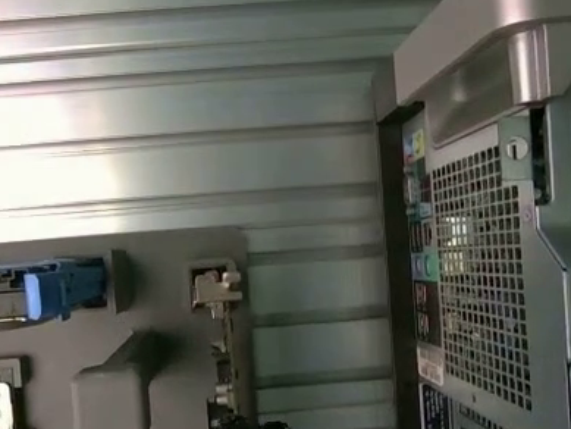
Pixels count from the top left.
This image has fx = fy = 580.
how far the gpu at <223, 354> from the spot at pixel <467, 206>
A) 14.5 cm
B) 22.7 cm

A)

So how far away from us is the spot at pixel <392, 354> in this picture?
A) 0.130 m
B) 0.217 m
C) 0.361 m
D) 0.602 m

C)

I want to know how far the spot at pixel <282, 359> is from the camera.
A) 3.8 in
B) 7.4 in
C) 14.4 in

C)

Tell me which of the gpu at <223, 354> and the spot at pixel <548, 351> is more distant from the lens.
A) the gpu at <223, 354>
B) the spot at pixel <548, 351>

A)

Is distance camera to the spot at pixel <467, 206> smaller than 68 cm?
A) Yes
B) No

A)

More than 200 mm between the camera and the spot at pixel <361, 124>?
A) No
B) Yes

B)

